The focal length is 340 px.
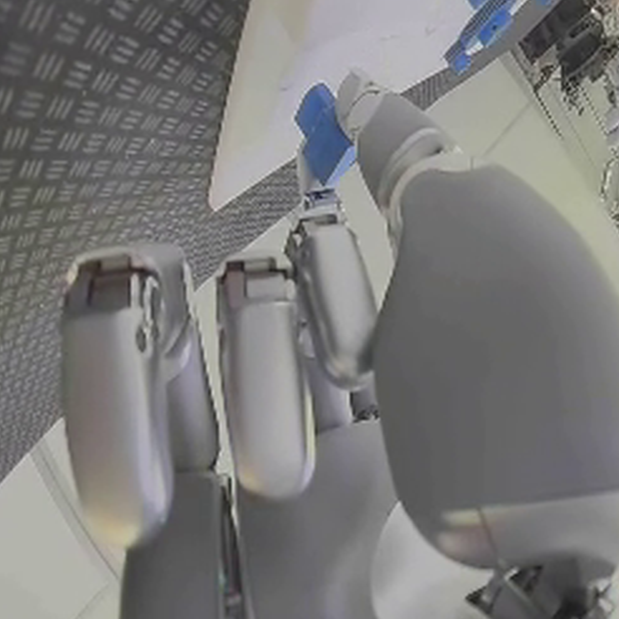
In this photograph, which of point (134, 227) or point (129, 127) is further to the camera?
point (134, 227)

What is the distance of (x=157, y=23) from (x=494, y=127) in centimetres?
136.7

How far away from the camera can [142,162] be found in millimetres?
110

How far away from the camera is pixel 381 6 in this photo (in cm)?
8.7

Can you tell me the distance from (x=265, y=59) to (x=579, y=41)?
1.997 meters

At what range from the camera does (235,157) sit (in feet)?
0.484

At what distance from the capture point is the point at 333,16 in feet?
0.251

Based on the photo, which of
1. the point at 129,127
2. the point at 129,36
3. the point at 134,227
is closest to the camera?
the point at 129,36

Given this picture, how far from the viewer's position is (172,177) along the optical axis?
132mm

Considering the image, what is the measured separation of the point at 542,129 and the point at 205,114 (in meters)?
1.431

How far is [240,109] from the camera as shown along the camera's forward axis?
0.117m

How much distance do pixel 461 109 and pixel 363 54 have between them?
1.223 m

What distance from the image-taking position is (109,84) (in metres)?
0.073

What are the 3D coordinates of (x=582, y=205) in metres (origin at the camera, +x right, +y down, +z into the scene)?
(1.082, -0.298, 1.028)

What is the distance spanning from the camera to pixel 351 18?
8.4 centimetres

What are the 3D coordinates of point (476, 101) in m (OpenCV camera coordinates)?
(0.636, -0.644, 1.098)

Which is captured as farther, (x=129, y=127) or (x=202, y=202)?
(x=202, y=202)

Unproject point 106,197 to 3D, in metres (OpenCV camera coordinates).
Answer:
(-0.073, -0.027, 0.110)

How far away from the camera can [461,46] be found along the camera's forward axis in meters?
0.227

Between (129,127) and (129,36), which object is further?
(129,127)

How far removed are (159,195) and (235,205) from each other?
0.081m

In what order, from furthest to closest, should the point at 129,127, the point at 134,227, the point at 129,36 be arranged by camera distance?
1. the point at 134,227
2. the point at 129,127
3. the point at 129,36
